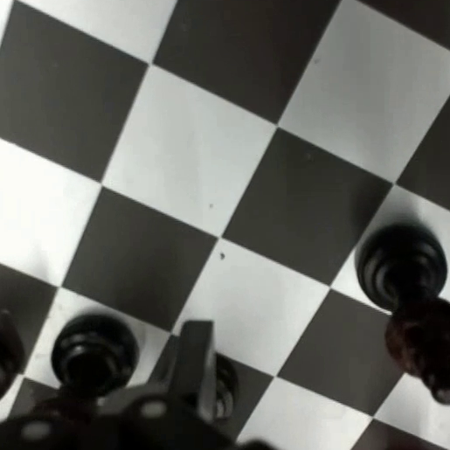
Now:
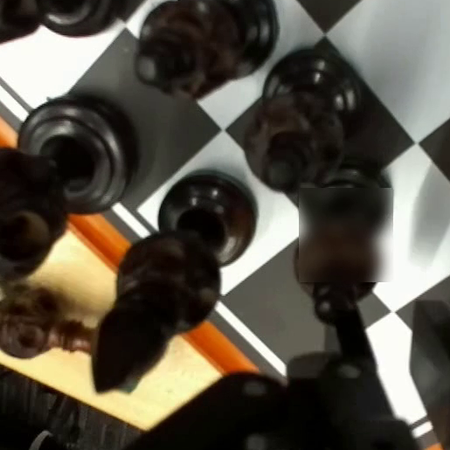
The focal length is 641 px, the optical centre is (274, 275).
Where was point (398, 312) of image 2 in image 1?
out of view
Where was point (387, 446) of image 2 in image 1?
on the gripper
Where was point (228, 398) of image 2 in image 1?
on the gripper
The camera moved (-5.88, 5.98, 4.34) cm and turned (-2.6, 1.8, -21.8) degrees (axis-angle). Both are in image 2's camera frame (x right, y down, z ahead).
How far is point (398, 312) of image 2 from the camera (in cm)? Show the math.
Same point in image 1: out of view, so can't triangulate
Depth by eye ≈ 21.0 cm
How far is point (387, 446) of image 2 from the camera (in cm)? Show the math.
Same point in image 1: it moves with the camera, so can't triangulate
Depth by eye ≈ 9.6 cm
